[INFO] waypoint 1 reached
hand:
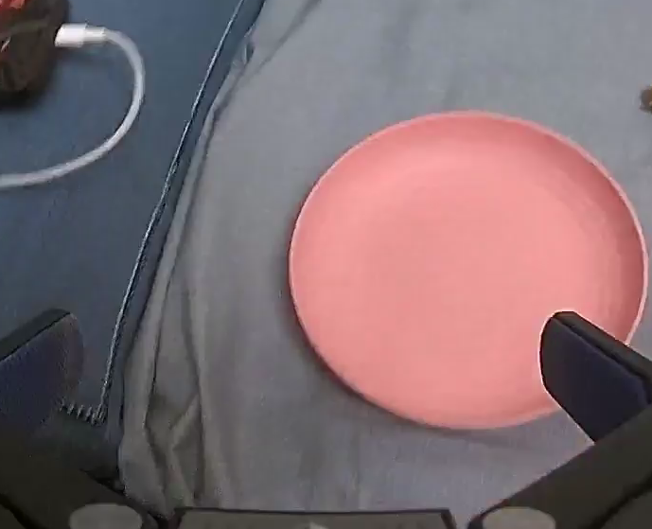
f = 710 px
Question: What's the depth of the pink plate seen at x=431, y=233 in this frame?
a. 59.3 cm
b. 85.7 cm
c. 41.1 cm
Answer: c

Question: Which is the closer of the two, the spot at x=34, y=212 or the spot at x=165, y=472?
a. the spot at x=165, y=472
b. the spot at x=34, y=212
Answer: b

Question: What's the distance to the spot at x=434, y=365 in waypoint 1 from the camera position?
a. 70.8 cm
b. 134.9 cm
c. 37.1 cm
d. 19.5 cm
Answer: c

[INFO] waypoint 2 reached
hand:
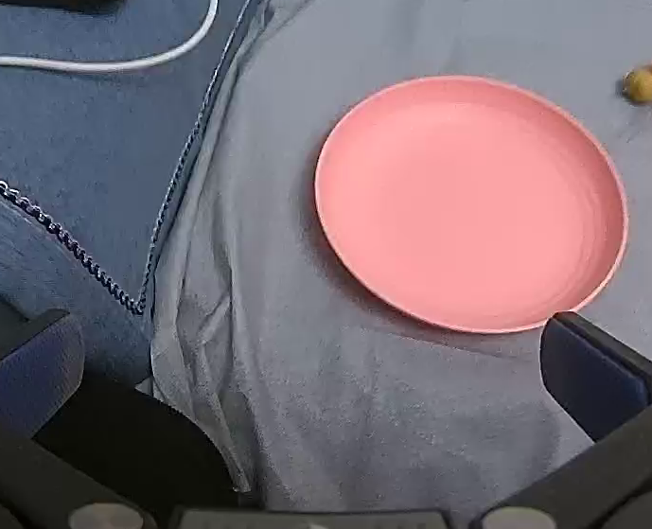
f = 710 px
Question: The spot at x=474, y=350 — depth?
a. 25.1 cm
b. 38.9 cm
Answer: b

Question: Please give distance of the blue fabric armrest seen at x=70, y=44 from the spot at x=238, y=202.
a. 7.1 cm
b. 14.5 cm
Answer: b

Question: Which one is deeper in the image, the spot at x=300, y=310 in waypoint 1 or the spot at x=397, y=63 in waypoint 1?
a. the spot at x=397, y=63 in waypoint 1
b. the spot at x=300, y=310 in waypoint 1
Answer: a

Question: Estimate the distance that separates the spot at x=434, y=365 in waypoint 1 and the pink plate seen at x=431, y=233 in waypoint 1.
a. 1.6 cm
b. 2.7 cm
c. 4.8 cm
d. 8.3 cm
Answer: d

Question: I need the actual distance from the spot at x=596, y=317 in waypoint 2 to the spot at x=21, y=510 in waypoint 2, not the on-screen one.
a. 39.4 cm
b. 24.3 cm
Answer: a

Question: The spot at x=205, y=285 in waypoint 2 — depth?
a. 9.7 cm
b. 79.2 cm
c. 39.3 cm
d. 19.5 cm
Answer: c

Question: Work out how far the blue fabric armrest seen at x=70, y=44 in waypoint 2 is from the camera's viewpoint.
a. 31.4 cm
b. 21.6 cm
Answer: a

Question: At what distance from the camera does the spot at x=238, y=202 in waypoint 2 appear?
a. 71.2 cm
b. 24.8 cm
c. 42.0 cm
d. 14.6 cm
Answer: c

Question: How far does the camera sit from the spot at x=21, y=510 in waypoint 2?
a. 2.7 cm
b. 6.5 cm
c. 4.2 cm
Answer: b

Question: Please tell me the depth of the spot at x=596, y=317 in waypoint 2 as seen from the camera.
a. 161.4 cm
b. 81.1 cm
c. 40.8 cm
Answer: c

